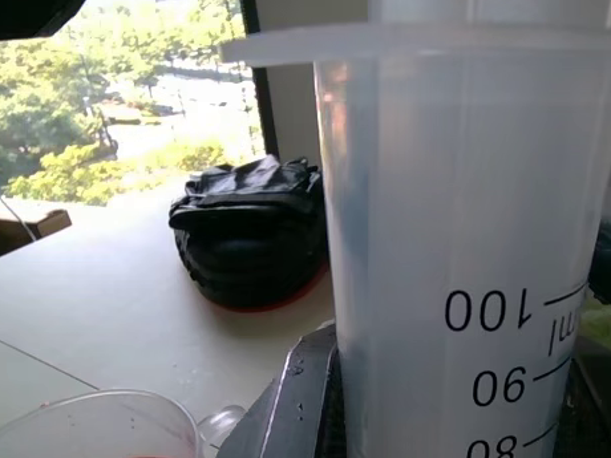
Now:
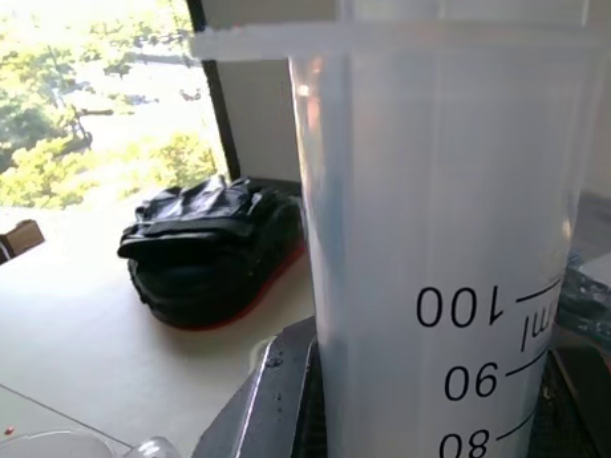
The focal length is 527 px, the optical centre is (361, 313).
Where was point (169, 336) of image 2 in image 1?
[218, 316]
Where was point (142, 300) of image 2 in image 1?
[192, 277]
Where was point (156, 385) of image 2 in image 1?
[205, 367]
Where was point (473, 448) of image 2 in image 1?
on the gripper
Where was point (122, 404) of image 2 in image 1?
[168, 385]
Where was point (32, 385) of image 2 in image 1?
[67, 364]
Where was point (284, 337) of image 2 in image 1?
on the gripper
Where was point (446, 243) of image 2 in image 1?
moved
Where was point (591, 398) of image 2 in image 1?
on the gripper
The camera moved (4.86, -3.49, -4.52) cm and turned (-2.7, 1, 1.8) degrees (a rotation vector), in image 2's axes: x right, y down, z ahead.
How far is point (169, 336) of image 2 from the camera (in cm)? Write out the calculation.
Same point in image 1: (218, 316)
Lens distortion: small
Without the rotation = (218, 316) rotated by (2.7, -1, -1.8) degrees = (208, 296)
Shift in y = 296 − 336 = -40 px
Pixels from centre = 296 − 313 = -17 px
Depth = (focal length × move down − pixels from centre × move ahead) ÷ shift = (527 × (-3.49) − (-17) × (-4.52)) ÷ (-40) = (-1839.23 − 76.84) ÷ (-40) = -1916.07 ÷ (-40) = 47.9 cm
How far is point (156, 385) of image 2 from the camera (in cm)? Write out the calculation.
Same point in image 1: (205, 367)
Lens distortion: small
Without the rotation = (205, 367) rotated by (2.7, -1, -1.8) degrees = (197, 347)
Shift in x = 197 − 156 = 41 px
Pixels from centre = 197 − 361 = -164 px
Depth = (focal length × move right − pixels from centre × move ahead) ÷ shift = (527 × 4.86 − (-164) × (-4.52)) ÷ 41 = (2561.22 − 741.28) ÷ 41 = 1819.94 ÷ 41 = 44.4 cm
